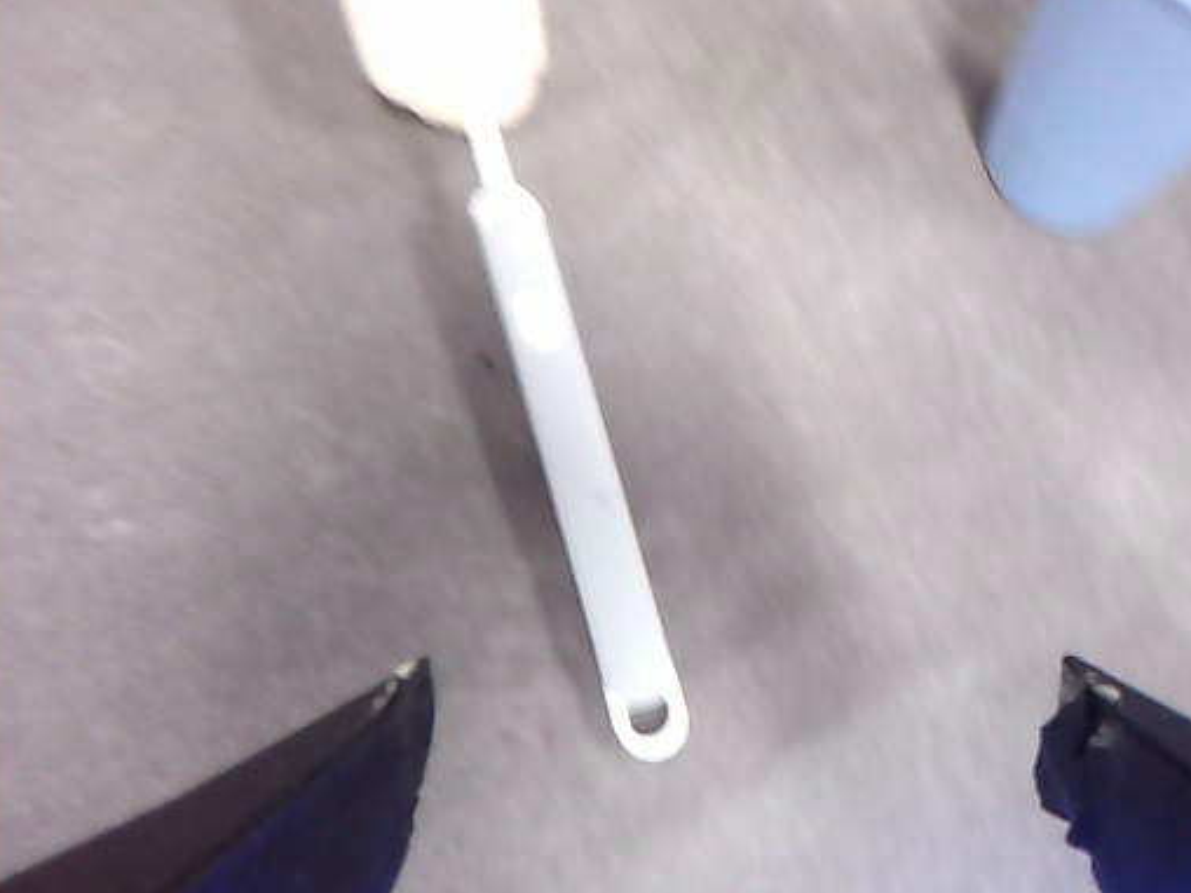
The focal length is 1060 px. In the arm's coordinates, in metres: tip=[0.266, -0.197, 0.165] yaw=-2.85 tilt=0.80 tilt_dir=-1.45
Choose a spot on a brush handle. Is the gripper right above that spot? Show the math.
Brush handle: pixel (641, 685)
Spot straight below the gripper: (640, 838)
Error right in the image ≈ -0.002 m
Error up in the image ≈ 0.038 m
Image right, in the arm's axes = (cos(yaw), sin(yaw)) = (cos(-2.85), sin(-2.85)) = (-0.958, -0.287)
Image up, in the arm's axes = (-sin(yaw), cos(yaw)) = (0.287, -0.958)
Move = error right · image right + error up · image up = -0.002 · (-0.958, -0.287) + 0.038 · (0.287, -0.958) = (0.013, -0.036) m
Target = tip + move = (0.266, -0.197) + (0.013, -0.036) = (0.279, -0.233) m
Length of the move = √(0.013² + (-0.036)²) = 0.038 m
Lined up (within 0.02 m)? 0.038 ≥ 0.02, so no
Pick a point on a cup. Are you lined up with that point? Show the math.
Cup: pixel (1173, 24)
Spot straight below the gripper: (640, 838)
Error right in the image ≈ 0.118 m
Error up in the image ≈ 0.188 m
Image right, in the arm's axes = (cos(yaw), sin(yaw)) = (cos(-2.85), sin(-2.85)) = (-0.958, -0.287)
Image up, in the arm's axes = (-sin(yaw), cos(yaw)) = (0.287, -0.958)
Move = error right · image right + error up · image up = 0.118 · (-0.958, -0.287) + 0.188 · (0.287, -0.958) = (-0.059, -0.214) m
Target = tip + move = (0.266, -0.197) + (-0.059, -0.214) = (0.207, -0.411) m
Length of the move = √((-0.059)² + (-0.214)²) = 0.222 m
Lined up (within 0.02 m)? 0.222 ≥ 0.02, so no
